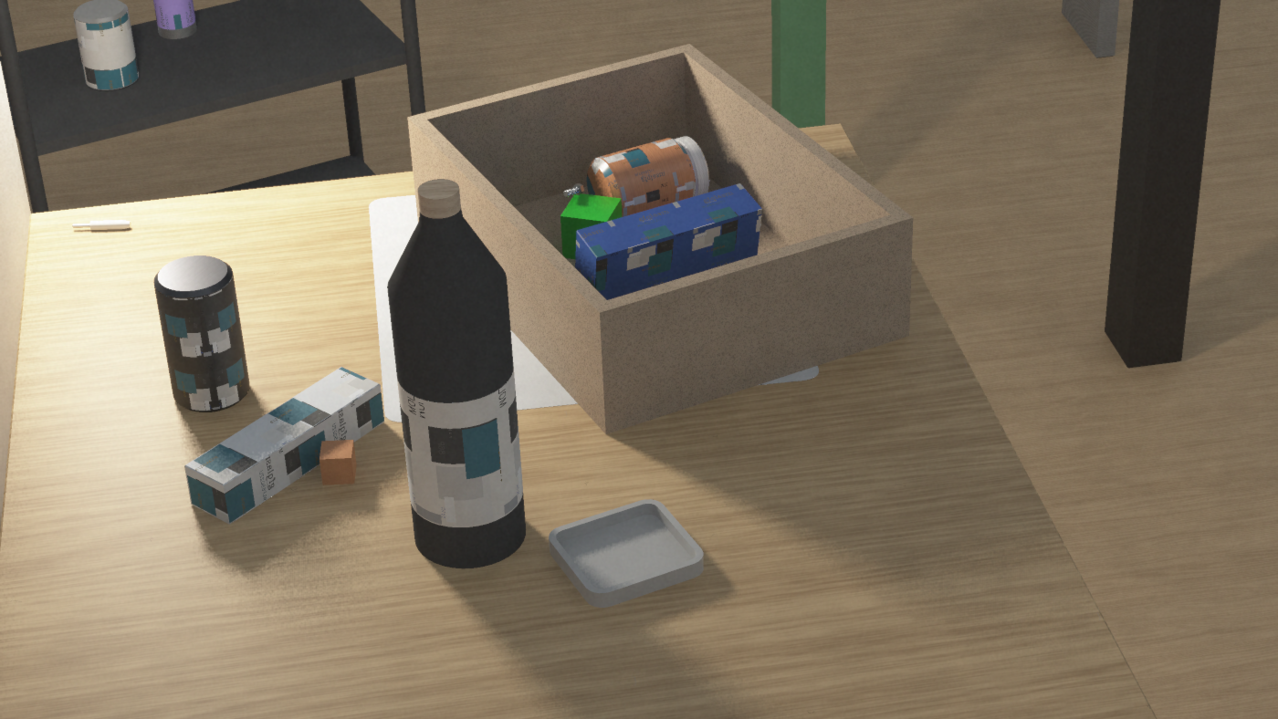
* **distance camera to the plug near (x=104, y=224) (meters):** 2.28
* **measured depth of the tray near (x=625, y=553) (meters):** 1.83
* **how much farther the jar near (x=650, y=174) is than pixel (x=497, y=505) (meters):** 0.42
